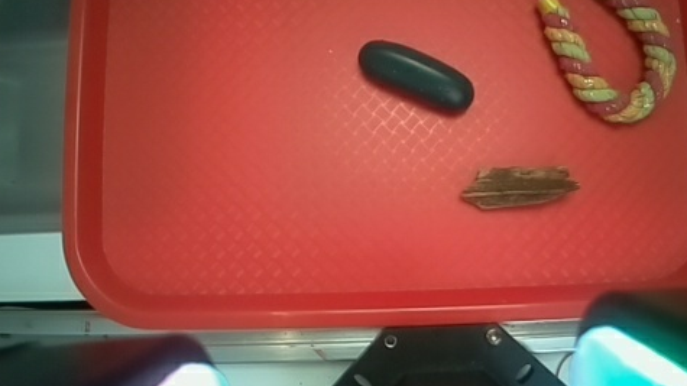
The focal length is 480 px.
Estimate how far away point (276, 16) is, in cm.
30.8
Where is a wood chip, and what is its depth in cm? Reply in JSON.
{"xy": [518, 187], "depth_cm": 28.9}
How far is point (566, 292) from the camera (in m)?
0.290
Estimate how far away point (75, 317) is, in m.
0.296
